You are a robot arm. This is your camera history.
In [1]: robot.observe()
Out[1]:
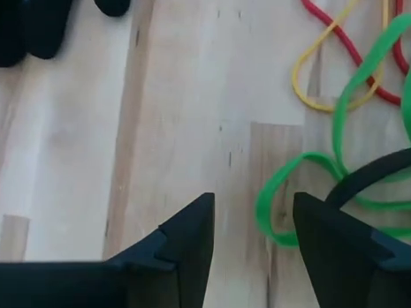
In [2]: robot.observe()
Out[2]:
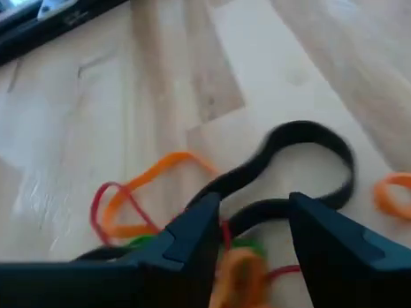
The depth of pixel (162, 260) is 5.8 cm.
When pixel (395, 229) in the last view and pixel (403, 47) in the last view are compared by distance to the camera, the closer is pixel (395, 229) in the last view.
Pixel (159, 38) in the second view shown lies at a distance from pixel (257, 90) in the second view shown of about 12.2 cm.
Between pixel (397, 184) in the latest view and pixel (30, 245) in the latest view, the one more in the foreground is pixel (397, 184) in the latest view.
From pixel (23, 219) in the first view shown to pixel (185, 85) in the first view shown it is 10.7 cm.
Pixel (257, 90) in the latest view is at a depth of 16.9 cm.
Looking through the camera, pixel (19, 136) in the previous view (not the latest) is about 15.8 cm away.
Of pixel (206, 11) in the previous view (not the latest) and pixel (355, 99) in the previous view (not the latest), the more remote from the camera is pixel (206, 11) in the previous view (not the latest).
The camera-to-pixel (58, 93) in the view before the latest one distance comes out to 15.3 cm.
